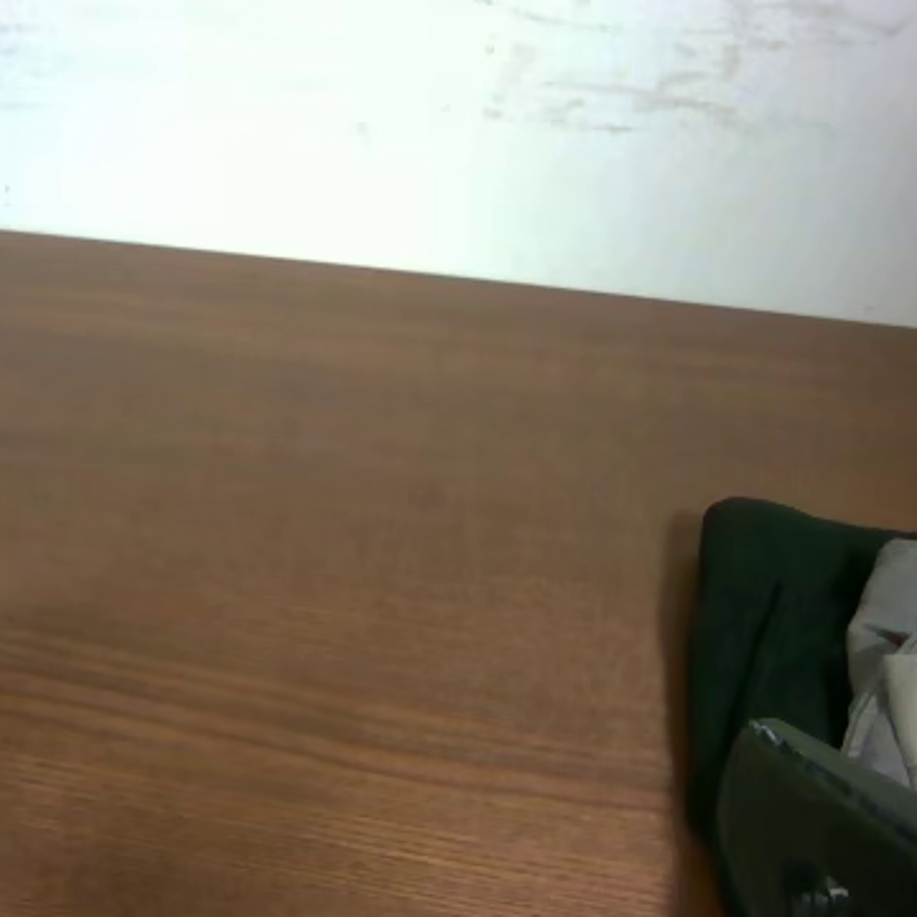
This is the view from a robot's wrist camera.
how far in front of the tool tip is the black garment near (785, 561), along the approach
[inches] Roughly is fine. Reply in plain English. Only counting the approach direction, the black garment near (785, 561) is forward of the fingertip plane by 9 in.
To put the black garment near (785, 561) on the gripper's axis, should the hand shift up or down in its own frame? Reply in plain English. For pointing at the black garment near (785, 561), the required vertical shift in the gripper's own frame is down.
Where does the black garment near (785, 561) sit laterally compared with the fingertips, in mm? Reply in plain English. The left/right gap between the gripper fingers and the black garment near (785, 561) measures 182 mm to the right.
